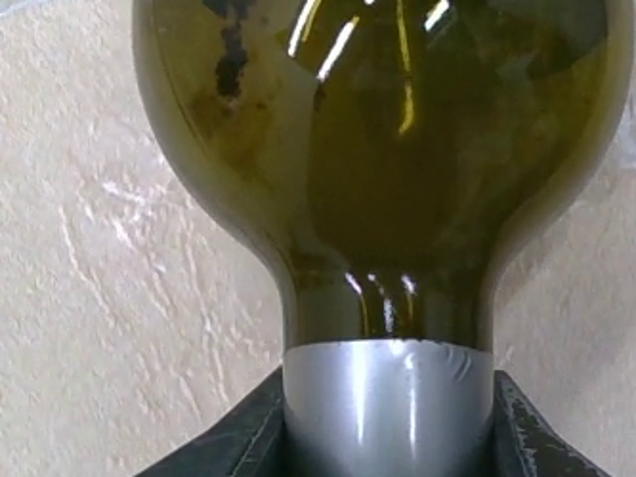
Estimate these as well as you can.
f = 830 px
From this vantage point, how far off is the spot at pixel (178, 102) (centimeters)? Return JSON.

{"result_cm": 13.0}

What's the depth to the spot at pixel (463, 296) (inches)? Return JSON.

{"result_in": 4.7}

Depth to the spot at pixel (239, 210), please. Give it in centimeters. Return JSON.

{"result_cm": 13.0}

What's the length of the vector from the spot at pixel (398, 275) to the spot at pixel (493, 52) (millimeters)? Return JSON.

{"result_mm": 34}

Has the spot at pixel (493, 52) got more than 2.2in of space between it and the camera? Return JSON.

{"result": true}

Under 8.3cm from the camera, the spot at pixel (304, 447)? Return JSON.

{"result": false}

